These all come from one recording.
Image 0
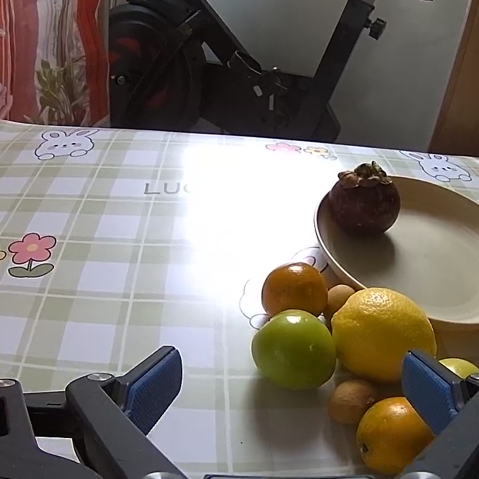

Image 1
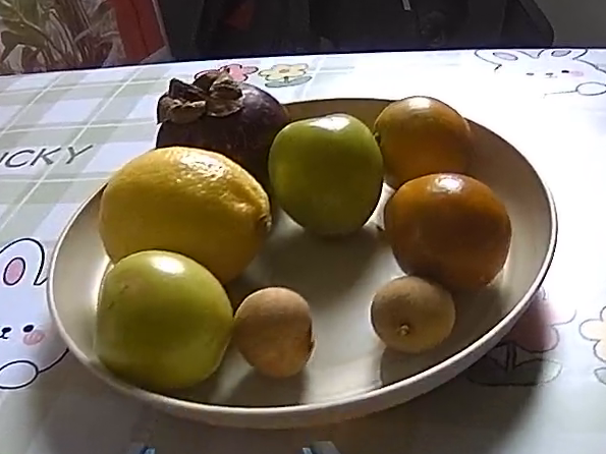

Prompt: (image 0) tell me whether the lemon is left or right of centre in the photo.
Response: Right

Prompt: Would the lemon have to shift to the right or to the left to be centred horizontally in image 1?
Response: Right

